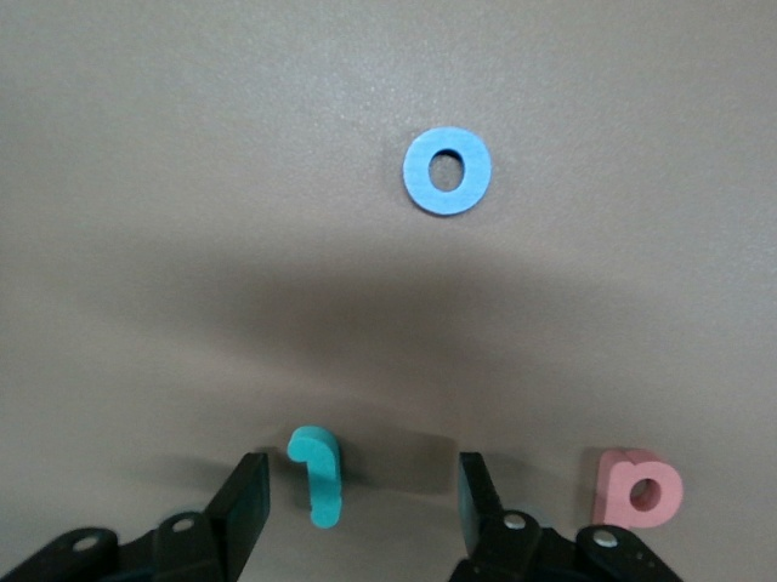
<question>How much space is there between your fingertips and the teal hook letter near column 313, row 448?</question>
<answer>approximately 2.3 cm</answer>
